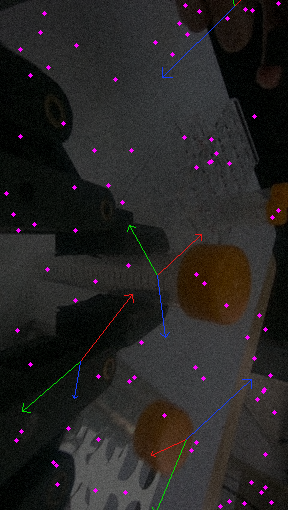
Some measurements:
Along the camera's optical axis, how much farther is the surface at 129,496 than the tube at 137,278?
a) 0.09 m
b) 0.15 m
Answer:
b
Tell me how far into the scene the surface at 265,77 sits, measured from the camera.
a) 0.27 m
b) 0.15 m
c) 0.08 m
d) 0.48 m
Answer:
b
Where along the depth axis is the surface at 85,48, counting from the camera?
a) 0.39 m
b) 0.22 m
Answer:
b
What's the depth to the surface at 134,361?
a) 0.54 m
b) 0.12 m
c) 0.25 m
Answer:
c
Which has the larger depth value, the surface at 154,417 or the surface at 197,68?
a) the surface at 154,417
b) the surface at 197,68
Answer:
b
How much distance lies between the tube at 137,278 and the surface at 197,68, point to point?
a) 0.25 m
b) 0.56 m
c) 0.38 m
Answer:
c
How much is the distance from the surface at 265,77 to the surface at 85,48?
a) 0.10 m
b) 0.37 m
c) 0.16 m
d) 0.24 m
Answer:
c
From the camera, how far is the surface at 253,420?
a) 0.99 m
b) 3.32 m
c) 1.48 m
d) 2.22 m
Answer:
d
